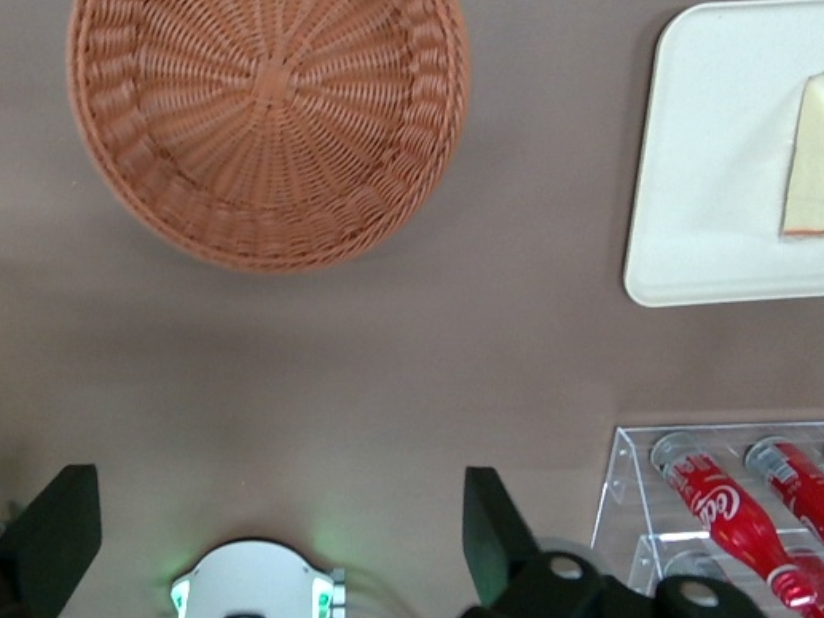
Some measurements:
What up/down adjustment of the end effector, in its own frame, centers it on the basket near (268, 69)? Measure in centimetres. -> It's 16.0 centimetres up.
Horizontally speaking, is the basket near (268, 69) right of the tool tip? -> No
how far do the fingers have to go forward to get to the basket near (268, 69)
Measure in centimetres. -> Close to 35.5 centimetres.
